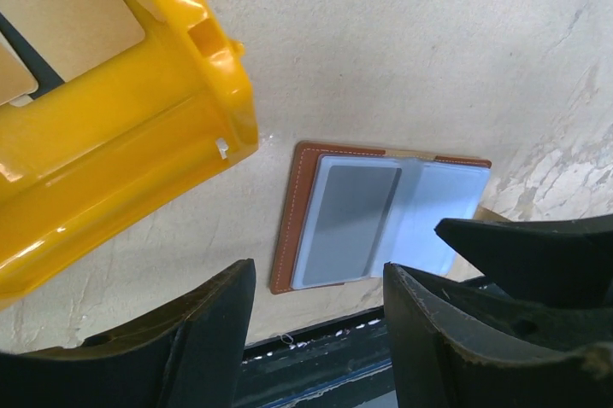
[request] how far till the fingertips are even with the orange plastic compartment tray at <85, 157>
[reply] About 34mm.
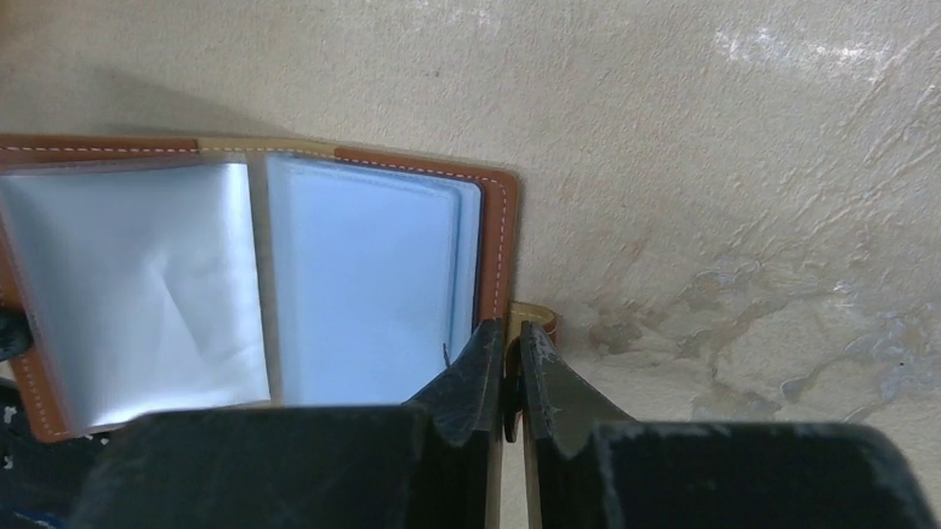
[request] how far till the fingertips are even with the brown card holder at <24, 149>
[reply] About 45mm.
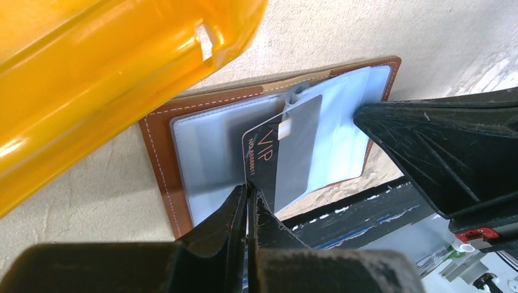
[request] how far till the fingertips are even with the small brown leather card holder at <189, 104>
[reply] About 12mm.
